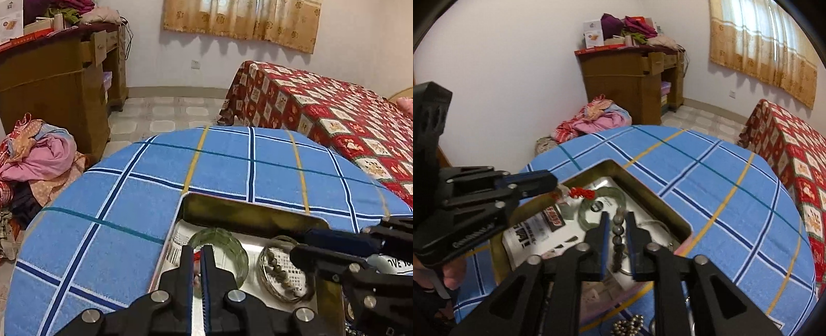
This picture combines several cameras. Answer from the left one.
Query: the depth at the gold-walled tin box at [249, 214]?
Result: Close to 21.1 centimetres.
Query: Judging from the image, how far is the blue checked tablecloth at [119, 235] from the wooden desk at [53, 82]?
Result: Looks like 100.9 centimetres.
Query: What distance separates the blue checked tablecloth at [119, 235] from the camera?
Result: I'd estimate 19.8 centimetres.
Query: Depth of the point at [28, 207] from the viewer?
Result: Depth: 75.3 centimetres.
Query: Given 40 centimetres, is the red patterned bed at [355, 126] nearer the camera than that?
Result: No
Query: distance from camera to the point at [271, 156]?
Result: 34.1 centimetres.
